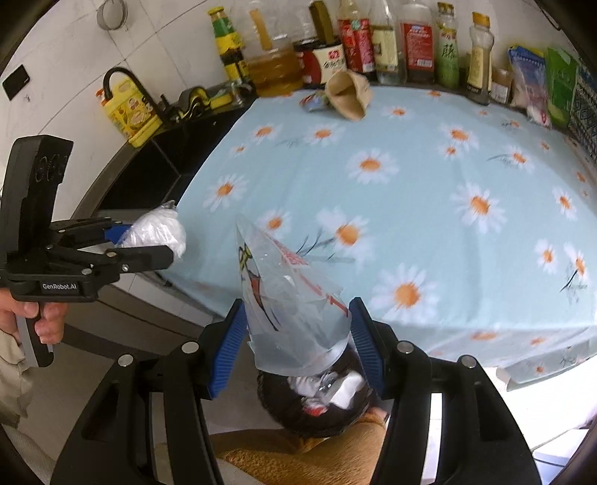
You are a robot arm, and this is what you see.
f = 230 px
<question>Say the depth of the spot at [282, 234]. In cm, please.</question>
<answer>around 22.2 centimetres</answer>
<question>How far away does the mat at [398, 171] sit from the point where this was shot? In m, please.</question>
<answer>around 0.226 metres</answer>
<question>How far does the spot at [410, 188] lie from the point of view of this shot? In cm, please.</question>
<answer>around 21.1 centimetres</answer>
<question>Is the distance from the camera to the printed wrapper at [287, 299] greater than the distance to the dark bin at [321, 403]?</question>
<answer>no</answer>
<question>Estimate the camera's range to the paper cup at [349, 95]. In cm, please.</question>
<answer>around 28.9 centimetres</answer>
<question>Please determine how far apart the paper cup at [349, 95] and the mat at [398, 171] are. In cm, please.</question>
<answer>around 16.5 centimetres</answer>
